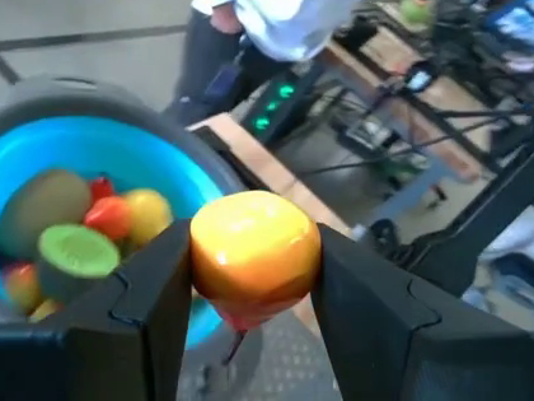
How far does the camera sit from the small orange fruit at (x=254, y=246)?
86mm
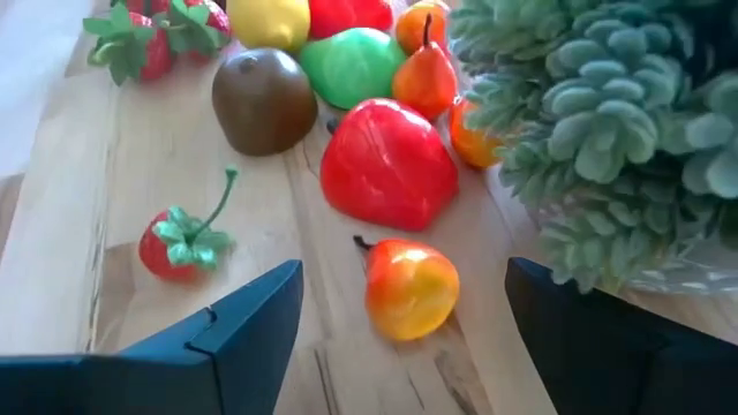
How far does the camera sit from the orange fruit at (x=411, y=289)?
114mm
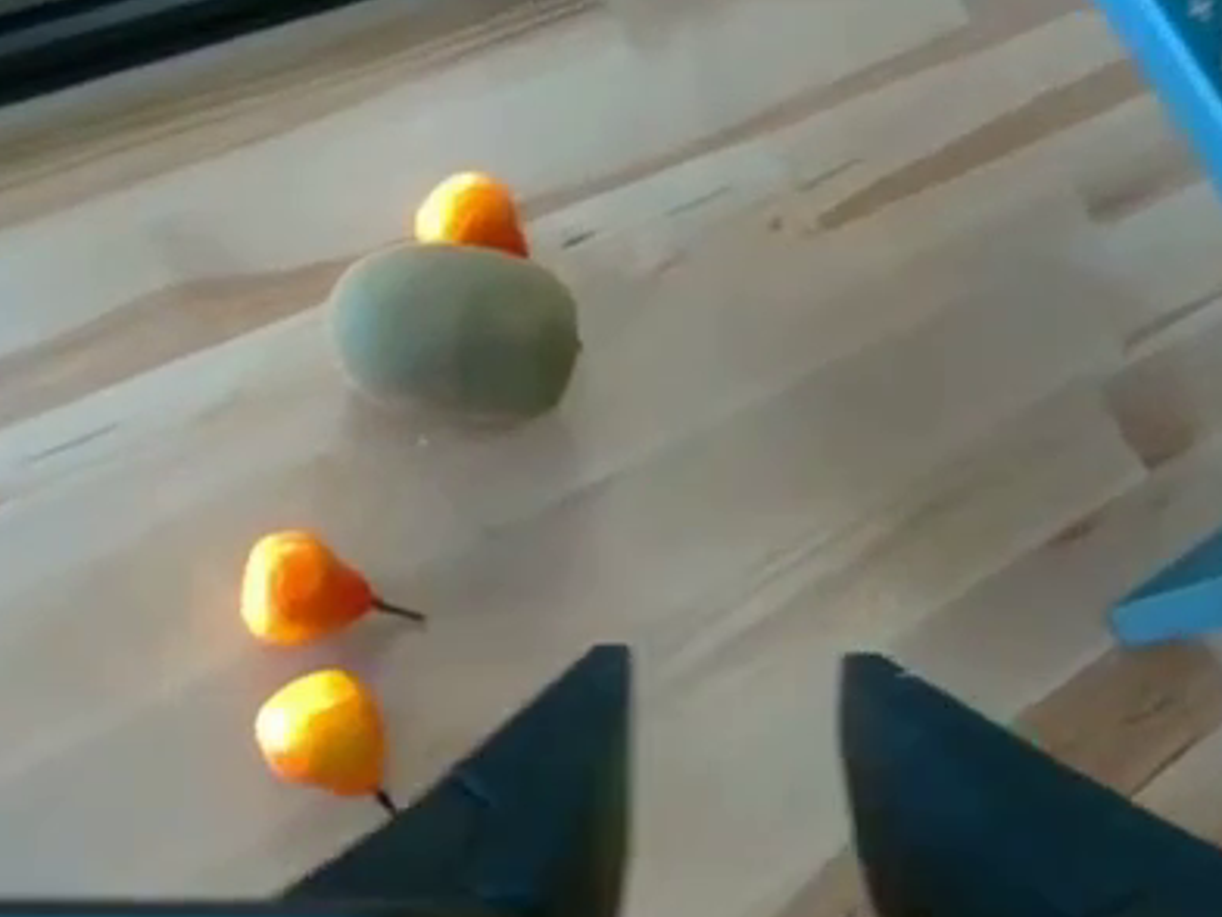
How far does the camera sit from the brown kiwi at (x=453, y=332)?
273mm
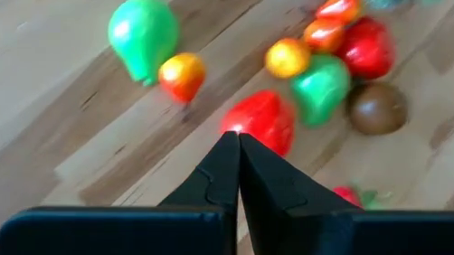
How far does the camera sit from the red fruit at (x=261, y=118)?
217mm
